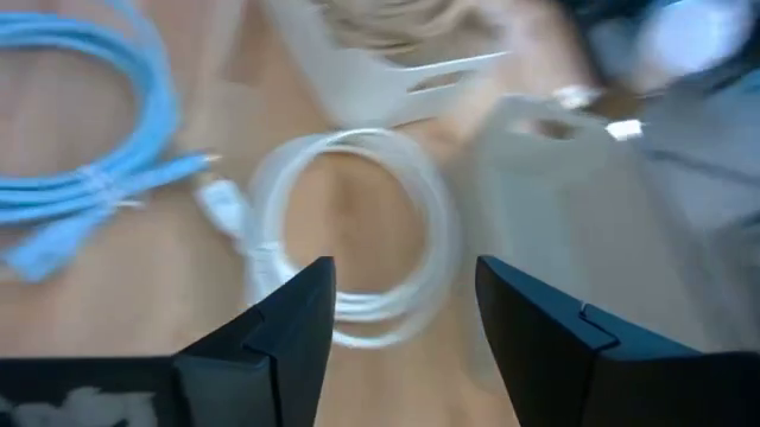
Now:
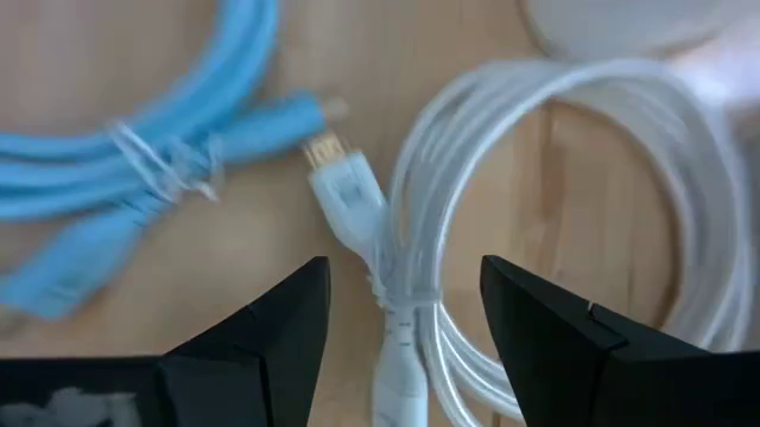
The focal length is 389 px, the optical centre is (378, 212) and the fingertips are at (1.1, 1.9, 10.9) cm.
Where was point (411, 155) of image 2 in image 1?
[258, 177]
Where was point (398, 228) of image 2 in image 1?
[252, 215]
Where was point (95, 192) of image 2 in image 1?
[63, 206]
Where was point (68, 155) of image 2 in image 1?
[47, 184]
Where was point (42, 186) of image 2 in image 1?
[30, 202]
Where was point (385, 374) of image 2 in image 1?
[249, 293]
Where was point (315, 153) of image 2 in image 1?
[201, 180]
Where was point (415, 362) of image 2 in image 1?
[268, 282]
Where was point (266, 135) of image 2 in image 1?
[174, 171]
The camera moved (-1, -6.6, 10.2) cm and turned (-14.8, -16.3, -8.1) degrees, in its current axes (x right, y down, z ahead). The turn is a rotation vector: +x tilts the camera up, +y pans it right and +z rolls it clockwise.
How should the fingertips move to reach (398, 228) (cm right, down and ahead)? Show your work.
Same point in image 1: (252, 215)
Lens distortion: small
Corrected for the turn = (252, 215) rotated by (14.8, 16.3, 8.1) degrees = (373, 104)
Shift in y = 104 − 228 = -124 px
Pixels from centre = 104 − 212 = -108 px
Depth = (focal length × move down − pixels from centre × move ahead) / shift = (389 × (-6.6) − (-108) × 10.2) / (-124) = (-2567.4 − (-1101.6)) / (-124) = -1465.8 / (-124) = 11.8 cm
Right of the camera = (x − centre x) × depth / focal length = (398 − 378) × 11.8 / 389 = 0.6 cm
Down from the camera = (y − centre y) × depth / focal length = (228 − 212) × 11.8 / 389 = 0.5 cm
Offset = (right, down, depth) − fingertips = (0.6, 0.5, 11.8) − (1.1, 1.9, 10.9) = (-0.5, -1.4, 0.9) cm
Between the fingers? maybe
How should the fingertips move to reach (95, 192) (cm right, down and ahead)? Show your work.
Same point in image 1: (63, 206)
Lens distortion: small
Corrected for the turn = (63, 206) rotated by (14.8, 16.3, 8.1) degrees = (215, 79)
Shift in x = 215 − 95 = 120 px
Pixels from centre = 215 − 378 = -163 px
Depth = (focal length × move right − pixels from centre × move ahead) / shift = (389 × (-1) − (-163) × 10.2) / 120 = (-389 − (-1662.6)) / 120 = 1273.6 / 120 = 10.6 cm
Right of the camera = (x − centre x) × depth / focal length = (95 − 378) × 10.6 / 389 = -7.7 cm
Down from the camera = (y − centre y) × depth / focal length = (192 − 212) × 10.6 / 389 = -0.5 cm
Offset = (right, down, depth) − fingertips = (-7.7, -0.5, 10.6) − (1.1, 1.9, 10.9) = (-8.8, -2.4, -0.3) cm
Between the fingers? no
